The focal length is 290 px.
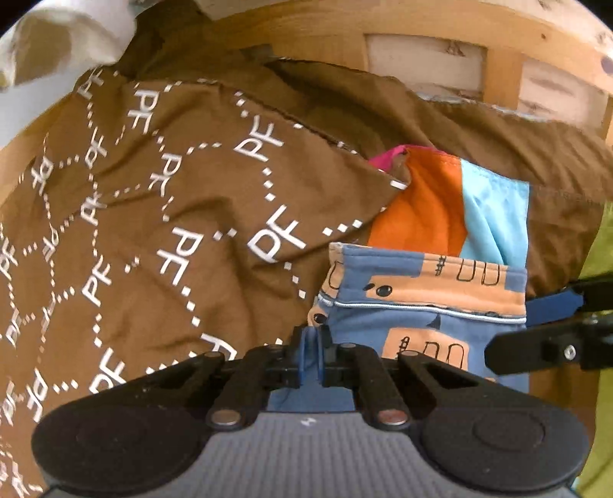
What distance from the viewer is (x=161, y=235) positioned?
14.3 cm

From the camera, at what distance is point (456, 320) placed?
0.392 feet

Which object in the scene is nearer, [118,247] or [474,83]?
[118,247]

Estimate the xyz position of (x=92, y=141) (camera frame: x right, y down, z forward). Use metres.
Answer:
(-0.170, -0.098, 0.158)

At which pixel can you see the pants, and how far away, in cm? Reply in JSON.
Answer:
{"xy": [417, 306], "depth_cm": 12.2}

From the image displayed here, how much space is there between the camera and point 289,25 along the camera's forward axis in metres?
0.246

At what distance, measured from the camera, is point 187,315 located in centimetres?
14.0

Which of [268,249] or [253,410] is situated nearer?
[253,410]

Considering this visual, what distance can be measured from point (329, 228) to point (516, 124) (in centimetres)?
14.9

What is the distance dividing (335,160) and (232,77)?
0.152m

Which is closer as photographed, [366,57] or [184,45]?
[184,45]

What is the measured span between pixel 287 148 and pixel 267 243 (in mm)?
57

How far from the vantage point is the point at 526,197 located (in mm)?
125

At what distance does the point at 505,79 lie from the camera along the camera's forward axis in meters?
0.207

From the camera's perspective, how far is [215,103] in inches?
6.02

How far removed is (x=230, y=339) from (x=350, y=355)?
0.073 metres

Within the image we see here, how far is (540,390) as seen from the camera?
10.3cm

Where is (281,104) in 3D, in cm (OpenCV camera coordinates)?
(-2.3, -12.9, 20.1)
